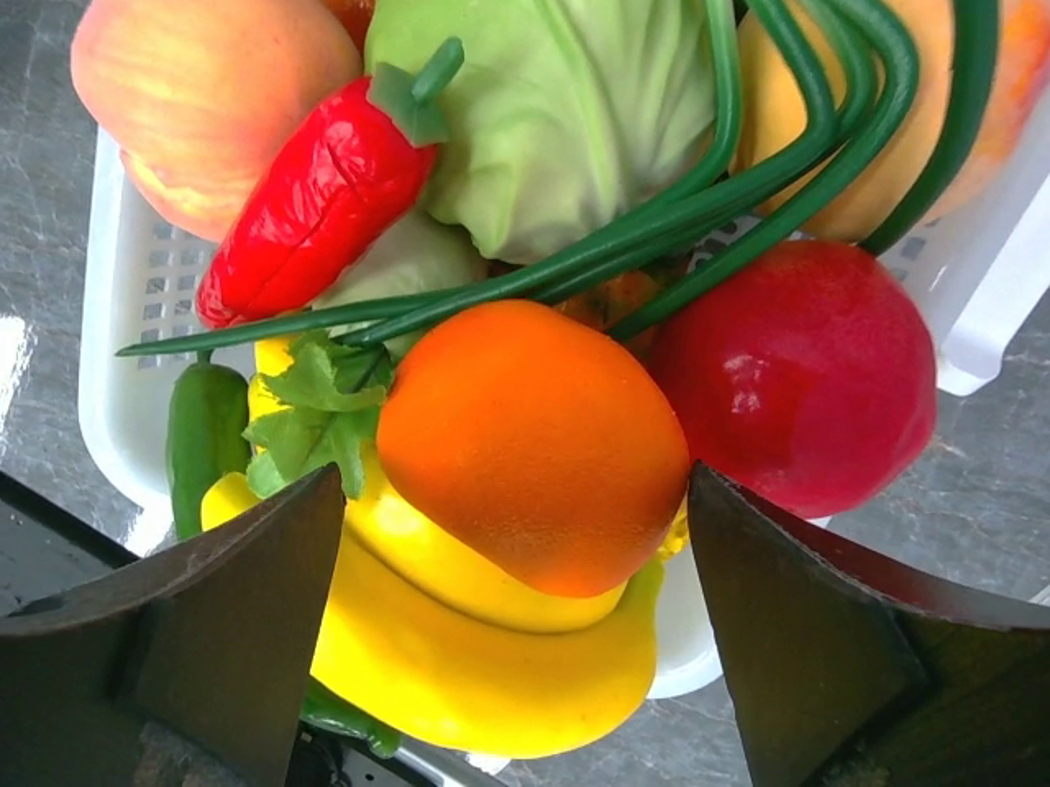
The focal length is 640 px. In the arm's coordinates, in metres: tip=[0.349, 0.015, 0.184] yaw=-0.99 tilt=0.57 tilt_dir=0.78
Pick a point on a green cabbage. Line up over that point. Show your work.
Green cabbage: pixel (578, 105)
Going straight down, the gripper lands at: (513, 484)
Offset right in the picture ≈ 0.012 m
Offset up in the picture ≈ 0.084 m
Picture right, in the arm's axes = (cos(yaw), sin(yaw)) = (cos(-0.99), sin(-0.99)) = (0.549, -0.836)
Picture up, in the arm's axes = (-sin(yaw), cos(yaw)) = (0.836, 0.549)
Move = offset right × picture right + offset up × picture up = 0.012 × (0.549, -0.836) + 0.084 × (0.836, 0.549) = (0.077, 0.036) m
New position = tip + move = (0.349, 0.015) + (0.077, 0.036) = (0.426, 0.051) m
Distance to move = √(0.077² + 0.036²) = 0.085 m
Lined up before the move (within 0.02 m)? 0.085 ≥ 0.02, so no
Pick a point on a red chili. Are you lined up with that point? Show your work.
Red chili: pixel (355, 164)
Going straight down, the gripper lands at: (513, 484)
Offset right in the picture ≈ -0.036 m
Offset up in the picture ≈ 0.070 m
Picture right, in the arm's axes = (cos(yaw), sin(yaw)) = (cos(-0.99), sin(-0.99)) = (0.549, -0.836)
Picture up, in the arm's axes = (-sin(yaw), cos(yaw)) = (0.836, 0.549)
Move = offset right × picture right + offset up × picture up = -0.036 × (0.549, -0.836) + 0.070 × (0.836, 0.549) = (0.039, 0.069) m
New position = tip + move = (0.349, 0.015) + (0.039, 0.069) = (0.388, 0.084) m
Distance to move = √(0.039² + 0.069²) = 0.079 m
Lined up (within 0.02 m)? 0.079 ≥ 0.02, so no
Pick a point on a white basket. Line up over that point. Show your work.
White basket: pixel (975, 269)
Going straight down, the gripper lands at: (513, 484)
Offset right in the picture ≈ 0.125 m
Offset up in the picture ≈ 0.043 m
Picture right, in the arm's axes = (cos(yaw), sin(yaw)) = (cos(-0.99), sin(-0.99)) = (0.549, -0.836)
Picture up, in the arm's axes = (-sin(yaw), cos(yaw)) = (0.836, 0.549)
Move = offset right × picture right + offset up × picture up = 0.125 × (0.549, -0.836) + 0.043 × (0.836, 0.549) = (0.105, -0.081) m
New position = tip + move = (0.349, 0.015) + (0.105, -0.081) = (0.454, -0.066) m
Distance to move = √(0.105² + (-0.081)²) = 0.133 m
Lined up before the move (within 0.02 m)? 0.133 ≥ 0.02, so no
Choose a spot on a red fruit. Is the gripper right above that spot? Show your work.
Red fruit: pixel (796, 373)
Going straight down, the gripper lands at: (513, 484)
Offset right in the picture ≈ 0.063 m
Offset up in the picture ≈ 0.025 m
Picture right, in the arm's axes = (cos(yaw), sin(yaw)) = (cos(-0.99), sin(-0.99)) = (0.549, -0.836)
Picture up, in the arm's axes = (-sin(yaw), cos(yaw)) = (0.836, 0.549)
Move = offset right × picture right + offset up × picture up = 0.063 × (0.549, -0.836) + 0.025 × (0.836, 0.549) = (0.055, -0.039) m
New position = tip + move = (0.349, 0.015) + (0.055, -0.039) = (0.404, -0.024) m
Distance to move = √(0.055² + (-0.039)²) = 0.067 m
Lined up (within 0.02 m)? 0.067 ≥ 0.02, so no
